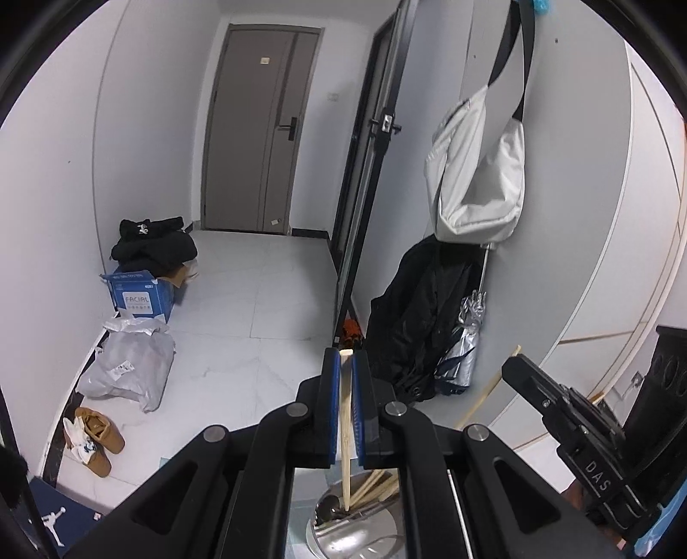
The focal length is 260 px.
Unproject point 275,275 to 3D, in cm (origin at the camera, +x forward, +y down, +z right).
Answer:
(172.4, -12.4, -44.7)

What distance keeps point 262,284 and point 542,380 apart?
5.280 feet

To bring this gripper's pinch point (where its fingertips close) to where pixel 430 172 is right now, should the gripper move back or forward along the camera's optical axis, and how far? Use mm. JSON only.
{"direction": "forward", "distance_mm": 263}

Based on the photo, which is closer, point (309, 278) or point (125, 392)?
point (125, 392)

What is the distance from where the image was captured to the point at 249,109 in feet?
5.711

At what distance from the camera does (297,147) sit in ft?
6.591

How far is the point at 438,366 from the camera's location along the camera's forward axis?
52.4 cm

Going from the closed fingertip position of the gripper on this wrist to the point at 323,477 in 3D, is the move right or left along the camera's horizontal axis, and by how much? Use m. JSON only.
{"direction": "left", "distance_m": 0.031}

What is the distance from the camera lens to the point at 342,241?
2110 millimetres

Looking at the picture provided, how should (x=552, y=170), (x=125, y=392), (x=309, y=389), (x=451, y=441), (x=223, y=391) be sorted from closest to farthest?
(x=451, y=441) → (x=309, y=389) → (x=552, y=170) → (x=125, y=392) → (x=223, y=391)

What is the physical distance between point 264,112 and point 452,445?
2432 millimetres

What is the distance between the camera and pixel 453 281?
47.9 cm

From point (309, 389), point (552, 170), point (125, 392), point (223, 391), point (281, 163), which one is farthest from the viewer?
point (281, 163)

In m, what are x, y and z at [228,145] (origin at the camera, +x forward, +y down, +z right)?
(1.877, -1.284, -0.985)

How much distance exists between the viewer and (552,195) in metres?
0.318

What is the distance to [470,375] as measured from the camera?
19.20 inches

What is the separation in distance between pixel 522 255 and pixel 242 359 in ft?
3.485

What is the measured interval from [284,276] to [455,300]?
1.405 metres

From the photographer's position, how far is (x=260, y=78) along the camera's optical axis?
160.1 cm

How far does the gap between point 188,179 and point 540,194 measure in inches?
93.62

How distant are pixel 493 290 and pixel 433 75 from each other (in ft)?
2.468

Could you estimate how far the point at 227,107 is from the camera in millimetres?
1687

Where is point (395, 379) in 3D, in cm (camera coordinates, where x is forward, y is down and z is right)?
(57.9, 19.6, 12.0)

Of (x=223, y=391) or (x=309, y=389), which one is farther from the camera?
(x=223, y=391)

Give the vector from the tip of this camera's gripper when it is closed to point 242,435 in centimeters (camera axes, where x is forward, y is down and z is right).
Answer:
(-6.3, 0.8, -3.0)

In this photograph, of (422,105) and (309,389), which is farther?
(422,105)

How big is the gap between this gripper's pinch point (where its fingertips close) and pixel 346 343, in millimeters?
1091
